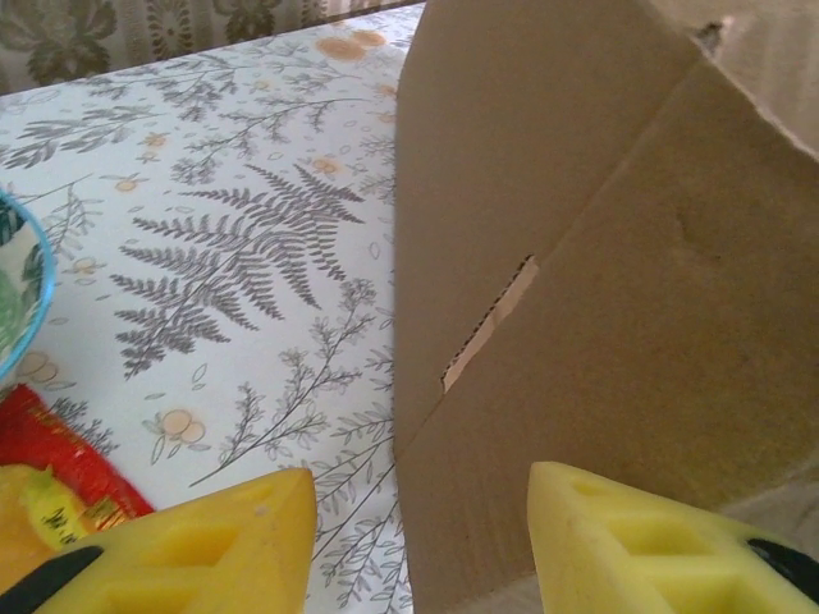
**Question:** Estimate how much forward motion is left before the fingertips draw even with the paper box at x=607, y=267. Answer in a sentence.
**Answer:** Along the gripper's pointing direction, the paper box lies ahead of the fingertips by 2.1 cm.

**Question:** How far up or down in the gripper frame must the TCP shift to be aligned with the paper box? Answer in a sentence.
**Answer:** In the gripper frame, the vertical correction needed to align with the paper box is 3.7 cm up.

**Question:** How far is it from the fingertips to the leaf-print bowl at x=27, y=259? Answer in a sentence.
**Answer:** From the end effector fingertips to the leaf-print bowl it is 14.9 cm.

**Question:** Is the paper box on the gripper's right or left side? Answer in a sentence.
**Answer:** Relative to the gripper, the paper box is on the right.

